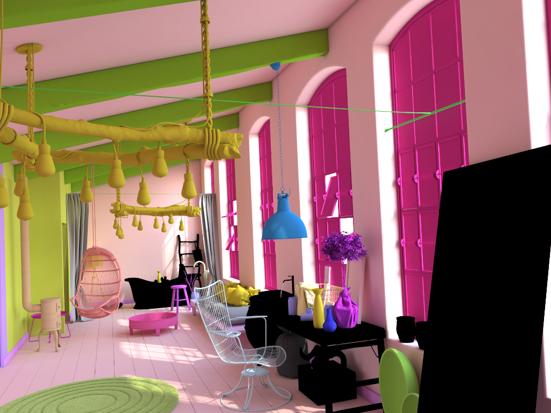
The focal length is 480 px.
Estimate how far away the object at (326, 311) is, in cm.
481.3
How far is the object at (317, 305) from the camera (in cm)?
470.0
